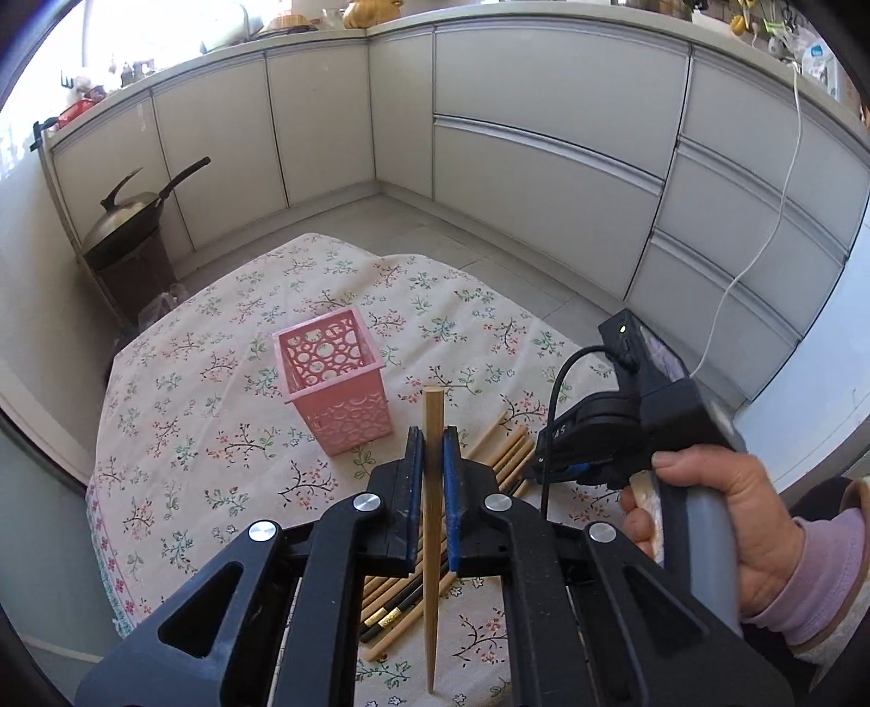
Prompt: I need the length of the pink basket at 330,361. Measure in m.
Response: 0.118 m

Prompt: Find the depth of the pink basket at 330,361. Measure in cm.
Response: 29.7 cm

